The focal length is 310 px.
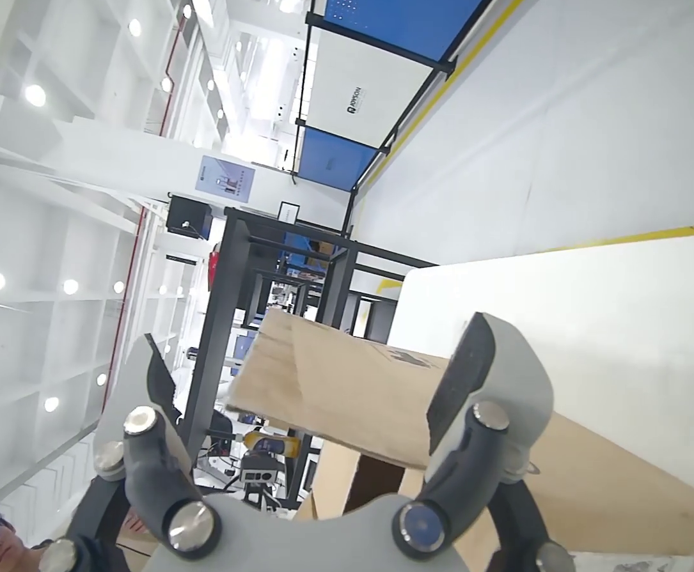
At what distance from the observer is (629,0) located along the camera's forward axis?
104.0 cm

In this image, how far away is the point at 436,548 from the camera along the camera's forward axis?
0.173 ft

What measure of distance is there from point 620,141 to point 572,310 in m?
1.071

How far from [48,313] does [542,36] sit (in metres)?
5.381

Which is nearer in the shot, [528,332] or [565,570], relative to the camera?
[565,570]

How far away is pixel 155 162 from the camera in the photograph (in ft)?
10.151

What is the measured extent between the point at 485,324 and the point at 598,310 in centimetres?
25.1

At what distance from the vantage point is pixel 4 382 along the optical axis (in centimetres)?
301.9

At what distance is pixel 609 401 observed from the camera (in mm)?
241

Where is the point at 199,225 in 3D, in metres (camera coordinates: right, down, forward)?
(-1.503, -0.596, 3.072)

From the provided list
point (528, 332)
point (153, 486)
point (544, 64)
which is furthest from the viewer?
point (544, 64)

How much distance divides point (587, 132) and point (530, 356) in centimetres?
143.7

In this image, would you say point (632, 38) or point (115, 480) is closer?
point (115, 480)

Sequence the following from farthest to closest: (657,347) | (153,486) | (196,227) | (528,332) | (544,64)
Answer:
1. (196,227)
2. (544,64)
3. (528,332)
4. (657,347)
5. (153,486)

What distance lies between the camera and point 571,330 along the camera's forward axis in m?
0.292

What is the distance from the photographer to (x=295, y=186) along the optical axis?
3303mm

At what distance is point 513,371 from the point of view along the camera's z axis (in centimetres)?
7.9

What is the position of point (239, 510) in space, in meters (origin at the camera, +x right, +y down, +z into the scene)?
(-0.021, 0.045, 0.057)

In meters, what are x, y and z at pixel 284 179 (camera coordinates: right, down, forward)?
(-0.672, -1.096, 3.279)

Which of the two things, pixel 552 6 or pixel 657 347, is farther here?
pixel 552 6

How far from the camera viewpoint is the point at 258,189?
321.5 cm

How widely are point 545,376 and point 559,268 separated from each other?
0.295 meters

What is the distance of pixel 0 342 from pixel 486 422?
486.1 cm
